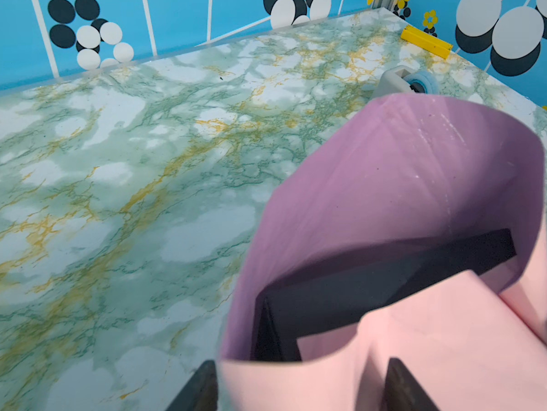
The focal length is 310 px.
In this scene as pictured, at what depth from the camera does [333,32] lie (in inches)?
20.74

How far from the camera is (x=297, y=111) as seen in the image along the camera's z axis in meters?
0.384

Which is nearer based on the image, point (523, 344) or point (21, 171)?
point (523, 344)

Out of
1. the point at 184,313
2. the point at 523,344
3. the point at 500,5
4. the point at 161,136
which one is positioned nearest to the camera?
the point at 523,344

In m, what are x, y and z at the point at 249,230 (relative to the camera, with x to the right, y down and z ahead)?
(-0.020, 0.020, 0.279)

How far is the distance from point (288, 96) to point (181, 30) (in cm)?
18.8

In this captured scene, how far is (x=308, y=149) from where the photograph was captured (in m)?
0.346

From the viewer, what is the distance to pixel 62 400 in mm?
196

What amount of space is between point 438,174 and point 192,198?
21.8 cm

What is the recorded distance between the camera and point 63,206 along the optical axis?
0.890ft

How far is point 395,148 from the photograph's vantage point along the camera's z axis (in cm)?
12.7

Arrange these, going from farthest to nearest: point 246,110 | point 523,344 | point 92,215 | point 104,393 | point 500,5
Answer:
point 500,5 → point 246,110 → point 92,215 → point 104,393 → point 523,344

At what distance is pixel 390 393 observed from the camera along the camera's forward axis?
81 mm

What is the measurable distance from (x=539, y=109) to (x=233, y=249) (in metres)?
0.543

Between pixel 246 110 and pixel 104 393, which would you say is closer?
pixel 104 393

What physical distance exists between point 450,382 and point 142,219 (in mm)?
247

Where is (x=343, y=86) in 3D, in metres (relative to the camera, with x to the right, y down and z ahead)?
(0.101, -0.158, 0.429)

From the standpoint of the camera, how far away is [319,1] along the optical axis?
1.872ft

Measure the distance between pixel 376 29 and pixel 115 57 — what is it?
1.443 feet

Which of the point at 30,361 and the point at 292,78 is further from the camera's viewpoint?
the point at 292,78

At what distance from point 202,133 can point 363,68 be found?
0.282 metres

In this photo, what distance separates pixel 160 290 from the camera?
0.239 metres

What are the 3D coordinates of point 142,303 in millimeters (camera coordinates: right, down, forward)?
(-94, 66, 233)
